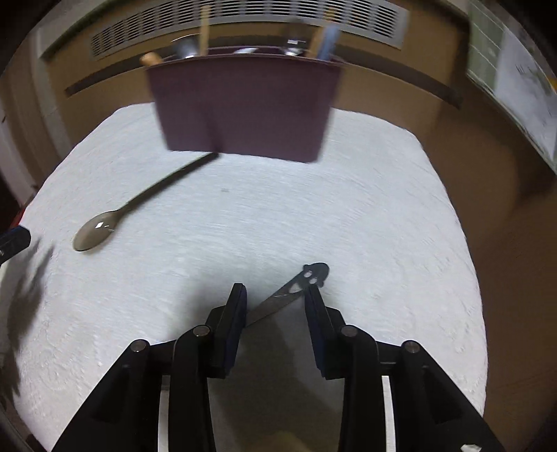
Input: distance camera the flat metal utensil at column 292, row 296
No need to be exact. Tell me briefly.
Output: Roughly 126 mm from the viewpoint.
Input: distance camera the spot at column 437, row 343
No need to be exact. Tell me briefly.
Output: Roughly 105 mm from the viewpoint.
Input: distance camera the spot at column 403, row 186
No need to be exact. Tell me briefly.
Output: Roughly 193 mm from the viewpoint.
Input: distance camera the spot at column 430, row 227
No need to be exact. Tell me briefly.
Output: Roughly 164 mm from the viewpoint.
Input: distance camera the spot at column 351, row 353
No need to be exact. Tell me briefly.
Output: Roughly 66 mm from the viewpoint.
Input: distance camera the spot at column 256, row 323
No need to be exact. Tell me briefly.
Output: Roughly 115 mm from the viewpoint.
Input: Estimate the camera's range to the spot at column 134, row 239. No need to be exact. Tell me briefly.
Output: Depth: 140 mm.
